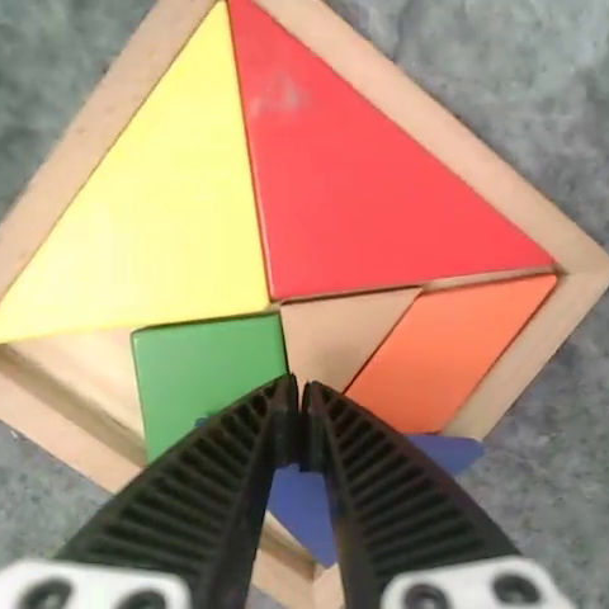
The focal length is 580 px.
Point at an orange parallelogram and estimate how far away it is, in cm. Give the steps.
Position in the image: (453, 341)
Edge pixels: (412, 305), (490, 366)
Size in the image = √((490 - 412)² + (366 - 305)²) = 99 px
True size ≈ 2.5 cm
Depth = focal length · true size / size in the image = 580 · 2.5 / 99 = 14.6 cm
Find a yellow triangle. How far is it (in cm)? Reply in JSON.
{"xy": [141, 241], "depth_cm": 13.3}
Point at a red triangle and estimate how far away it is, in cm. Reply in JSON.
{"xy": [358, 189], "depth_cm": 13.4}
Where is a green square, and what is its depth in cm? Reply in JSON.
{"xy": [206, 374], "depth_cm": 13.9}
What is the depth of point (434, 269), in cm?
13.8
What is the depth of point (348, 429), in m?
0.109
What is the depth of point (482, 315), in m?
0.140
